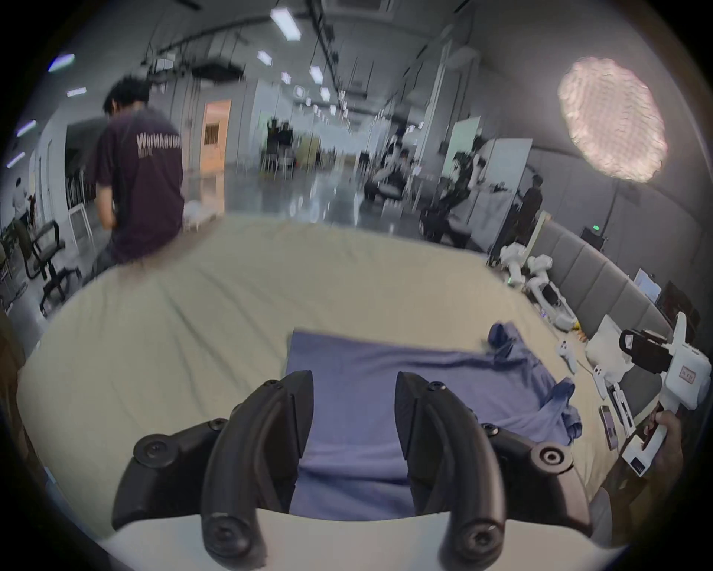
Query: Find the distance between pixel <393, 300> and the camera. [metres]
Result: about 0.529 m
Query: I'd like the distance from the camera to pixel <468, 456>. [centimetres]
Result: about 4.2 cm
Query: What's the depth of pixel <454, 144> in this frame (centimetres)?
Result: about 322.7 cm
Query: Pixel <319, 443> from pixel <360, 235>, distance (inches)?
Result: about 30.0 in
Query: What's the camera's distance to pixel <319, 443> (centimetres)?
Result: about 22.7 cm
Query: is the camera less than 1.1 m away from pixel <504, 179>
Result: no
